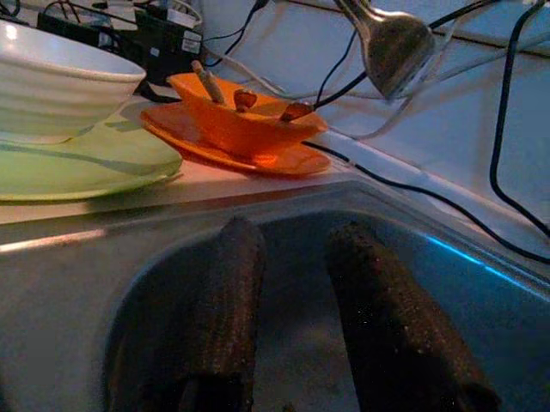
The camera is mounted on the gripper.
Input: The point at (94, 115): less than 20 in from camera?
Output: Yes.
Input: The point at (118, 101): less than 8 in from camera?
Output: No.
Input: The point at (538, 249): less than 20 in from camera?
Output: Yes.
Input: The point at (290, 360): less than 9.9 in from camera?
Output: No.
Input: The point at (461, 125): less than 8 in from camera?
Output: No.
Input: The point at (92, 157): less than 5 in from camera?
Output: No.
